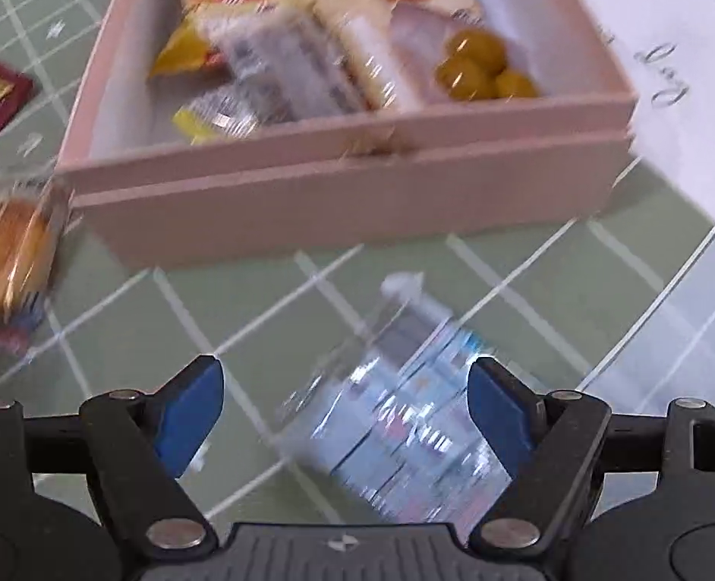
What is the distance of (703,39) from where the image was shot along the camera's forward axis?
25.5cm

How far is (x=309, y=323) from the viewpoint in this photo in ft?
0.696

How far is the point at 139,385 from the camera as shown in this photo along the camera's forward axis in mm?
205

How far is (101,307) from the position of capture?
0.725ft

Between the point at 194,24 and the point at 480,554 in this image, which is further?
the point at 194,24

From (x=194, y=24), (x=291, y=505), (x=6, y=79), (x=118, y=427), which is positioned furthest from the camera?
(x=6, y=79)

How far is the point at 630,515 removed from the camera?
0.196ft

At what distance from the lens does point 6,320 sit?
205 millimetres

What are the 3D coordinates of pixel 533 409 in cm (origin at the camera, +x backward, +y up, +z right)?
(-9.4, -2.1, 3.0)

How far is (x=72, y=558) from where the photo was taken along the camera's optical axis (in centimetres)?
5.1

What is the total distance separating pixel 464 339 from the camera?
0.623 feet

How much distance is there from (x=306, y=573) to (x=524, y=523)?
2.7 cm

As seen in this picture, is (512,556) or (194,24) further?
(194,24)

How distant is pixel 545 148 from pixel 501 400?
0.101 m

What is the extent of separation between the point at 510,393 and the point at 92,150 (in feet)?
0.552

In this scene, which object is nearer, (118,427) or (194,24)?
(118,427)

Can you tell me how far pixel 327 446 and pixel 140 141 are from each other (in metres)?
0.158

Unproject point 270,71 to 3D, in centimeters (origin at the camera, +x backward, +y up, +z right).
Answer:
(-23.0, 9.4, -3.8)

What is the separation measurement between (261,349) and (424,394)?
65mm

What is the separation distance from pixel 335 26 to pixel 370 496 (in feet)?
0.648

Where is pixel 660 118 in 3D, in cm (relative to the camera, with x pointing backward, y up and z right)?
(-24.5, 8.2, 15.3)

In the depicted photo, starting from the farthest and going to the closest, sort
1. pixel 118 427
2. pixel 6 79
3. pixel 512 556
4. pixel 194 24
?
pixel 6 79
pixel 194 24
pixel 118 427
pixel 512 556

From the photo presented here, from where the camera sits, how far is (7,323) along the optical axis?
20.6 centimetres
